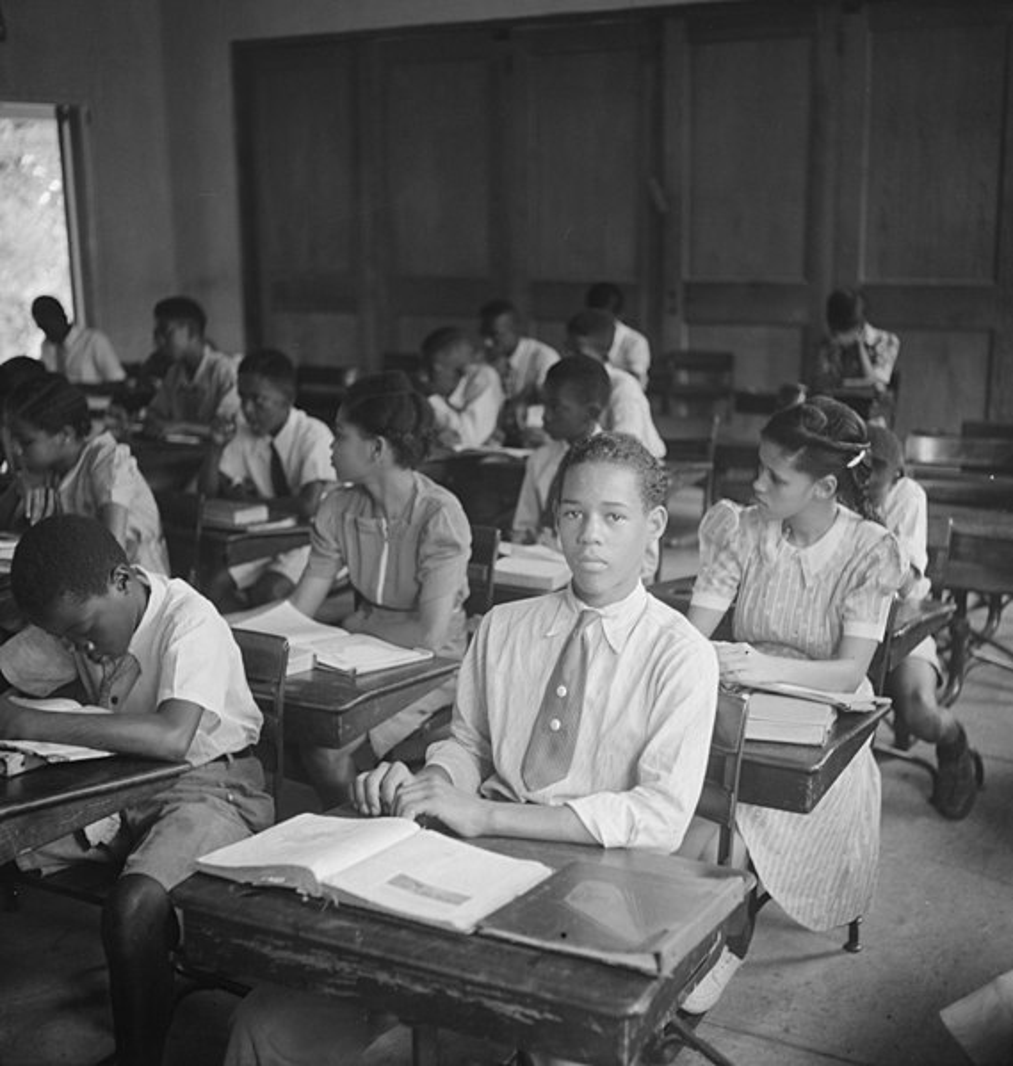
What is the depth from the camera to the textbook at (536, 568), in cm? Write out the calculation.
Edge pixels: (495, 561), (570, 575)
Actual size across the view ≈ 20.6 cm
Size in the image = √((570 - 495)² + (575 - 561)²) = 76 px
Focal length ≈ 1400 px
Distance from the camera = focal length × actual size / size in the image = 1400 × 20.6 / 76 = 379.5 cm
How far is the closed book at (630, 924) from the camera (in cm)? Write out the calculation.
Edge pixels: (479, 934), (749, 885)
Actual size across the view ≈ 31.4 cm
Size in the image = √((749 - 479)² + (934 - 885)²) = 274 px
Distance from the camera = focal length × actual size / size in the image = 1400 × 31.4 / 274 = 160.4 cm
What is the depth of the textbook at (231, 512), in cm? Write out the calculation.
Edge pixels: (202, 512), (268, 518)
Actual size across the view ≈ 21.1 cm
Size in the image = √((268 - 202)² + (518 - 512)²) = 66 px
Distance from the camera = focal length × actual size / size in the image = 1400 × 21.1 / 66 = 447.6 cm
